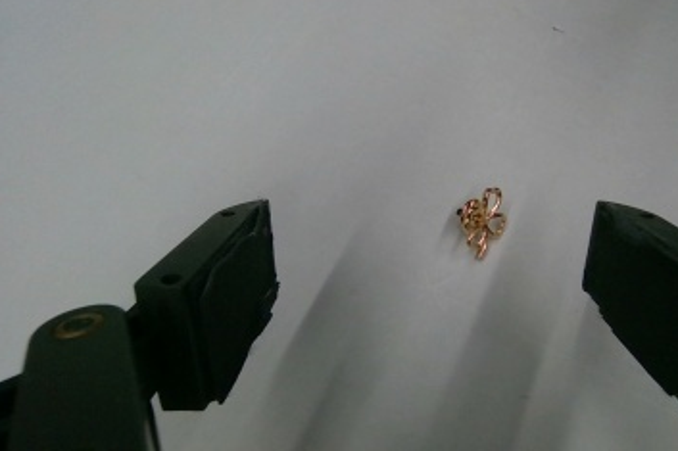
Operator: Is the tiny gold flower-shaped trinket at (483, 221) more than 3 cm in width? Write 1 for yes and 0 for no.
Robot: 0
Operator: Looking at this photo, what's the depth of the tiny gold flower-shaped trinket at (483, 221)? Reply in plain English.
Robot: Roughly 12.9 cm.
